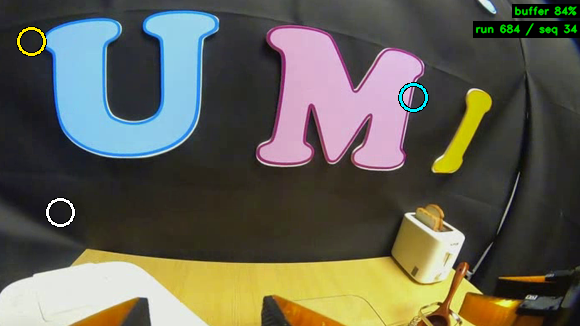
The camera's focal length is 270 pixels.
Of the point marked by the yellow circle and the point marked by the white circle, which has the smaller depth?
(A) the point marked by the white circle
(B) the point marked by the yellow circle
B
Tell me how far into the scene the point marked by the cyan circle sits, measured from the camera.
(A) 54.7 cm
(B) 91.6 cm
A
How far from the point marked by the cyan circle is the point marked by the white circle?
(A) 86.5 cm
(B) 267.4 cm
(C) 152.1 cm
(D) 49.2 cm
A
